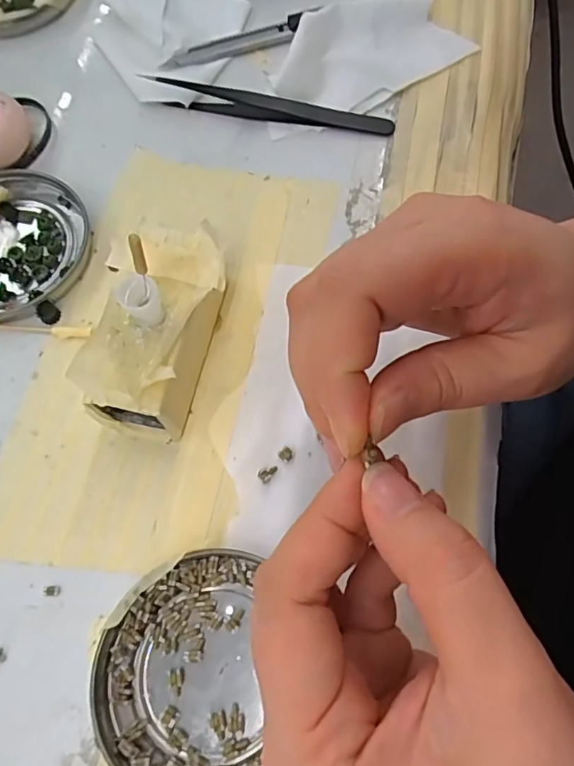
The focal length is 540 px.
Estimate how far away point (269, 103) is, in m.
0.27
